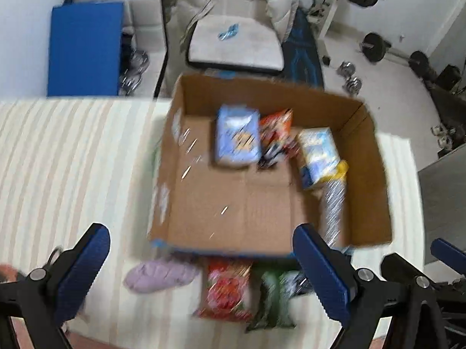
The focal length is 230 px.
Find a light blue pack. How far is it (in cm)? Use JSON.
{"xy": [237, 139], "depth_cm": 37.3}
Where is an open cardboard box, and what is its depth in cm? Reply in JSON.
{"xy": [366, 166], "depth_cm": 32.3}
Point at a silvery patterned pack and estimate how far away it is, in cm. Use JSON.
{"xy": [334, 204], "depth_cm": 31.0}
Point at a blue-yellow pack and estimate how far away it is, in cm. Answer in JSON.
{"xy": [319, 155], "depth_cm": 35.2}
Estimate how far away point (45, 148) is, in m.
0.412
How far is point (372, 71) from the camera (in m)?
1.556
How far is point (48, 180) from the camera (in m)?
0.385
